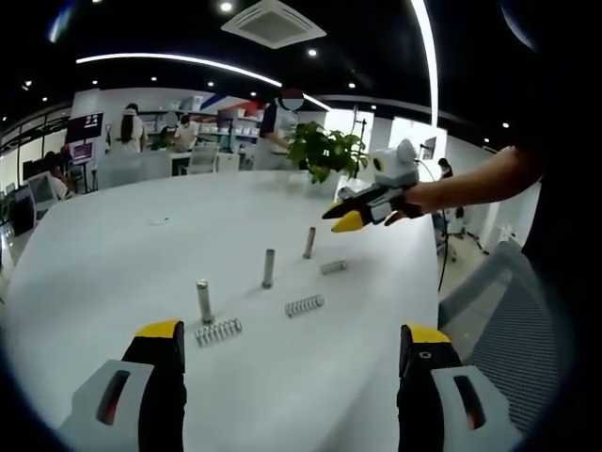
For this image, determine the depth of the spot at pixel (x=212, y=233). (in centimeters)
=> Approximately 39.7 centimeters.
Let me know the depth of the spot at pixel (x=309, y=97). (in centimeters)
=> Estimated at 459.4 centimeters.
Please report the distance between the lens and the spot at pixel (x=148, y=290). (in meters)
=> Looks like 0.209 meters.
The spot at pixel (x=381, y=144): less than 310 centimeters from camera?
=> no
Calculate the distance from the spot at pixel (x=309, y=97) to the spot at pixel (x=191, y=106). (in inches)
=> It comes to 123.9 inches.
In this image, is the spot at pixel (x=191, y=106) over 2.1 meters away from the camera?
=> yes
